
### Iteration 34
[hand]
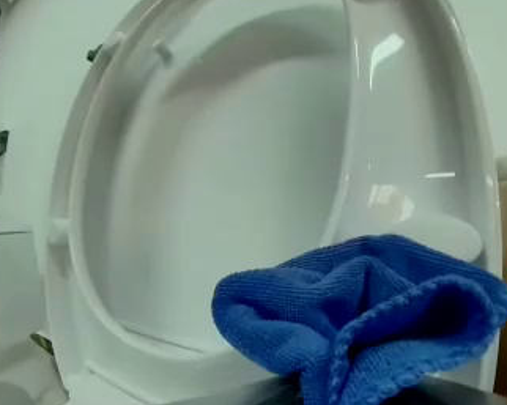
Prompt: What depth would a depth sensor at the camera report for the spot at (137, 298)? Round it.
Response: 26 centimeters


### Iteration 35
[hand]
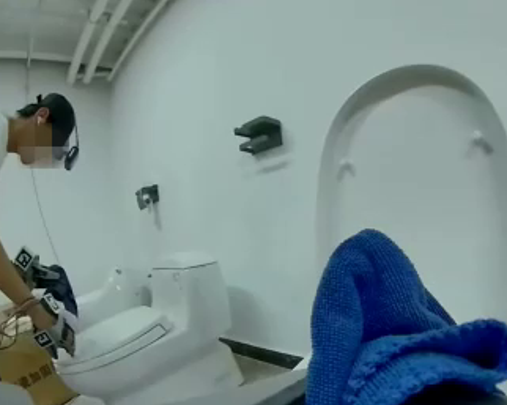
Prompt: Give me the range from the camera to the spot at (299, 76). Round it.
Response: 95 centimeters

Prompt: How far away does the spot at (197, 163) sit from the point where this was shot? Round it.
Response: 148 centimeters


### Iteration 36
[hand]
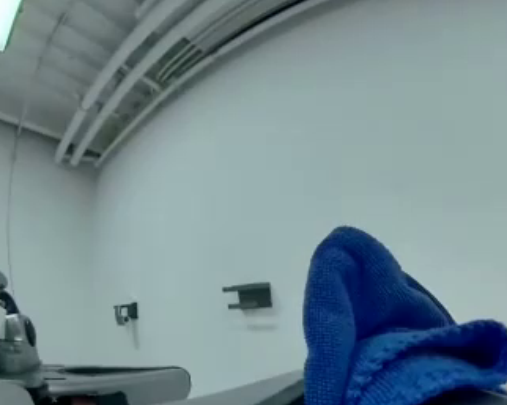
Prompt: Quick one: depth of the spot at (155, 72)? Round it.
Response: 195 centimeters

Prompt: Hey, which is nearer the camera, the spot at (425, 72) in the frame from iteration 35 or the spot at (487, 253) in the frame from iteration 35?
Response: The spot at (487, 253) in the frame from iteration 35

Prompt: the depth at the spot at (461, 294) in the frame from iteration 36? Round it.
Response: 49 centimeters

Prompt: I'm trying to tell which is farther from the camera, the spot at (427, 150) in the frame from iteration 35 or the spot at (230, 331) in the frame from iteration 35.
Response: The spot at (230, 331) in the frame from iteration 35

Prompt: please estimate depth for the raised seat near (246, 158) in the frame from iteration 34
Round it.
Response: 23 centimeters

